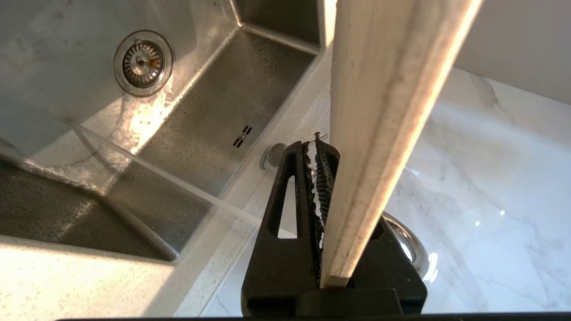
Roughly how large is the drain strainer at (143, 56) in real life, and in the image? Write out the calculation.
Real span ≈ 11.2 cm
Opposite edges: (143, 30), (143, 96)
Apparent span = 96 − 30 = 66 px
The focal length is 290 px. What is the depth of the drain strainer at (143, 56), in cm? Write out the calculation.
Depth = focal length × real span / apparent span = 290 × 11.2 / 66 = 49.2 cm
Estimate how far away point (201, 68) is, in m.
0.610
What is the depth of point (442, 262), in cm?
50.9
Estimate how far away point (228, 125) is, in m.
0.566
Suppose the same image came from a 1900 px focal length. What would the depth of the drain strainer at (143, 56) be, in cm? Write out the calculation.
Depth = focal length × real span / apparent span = 1900 × 11.2 / 66 = 322.4 cm
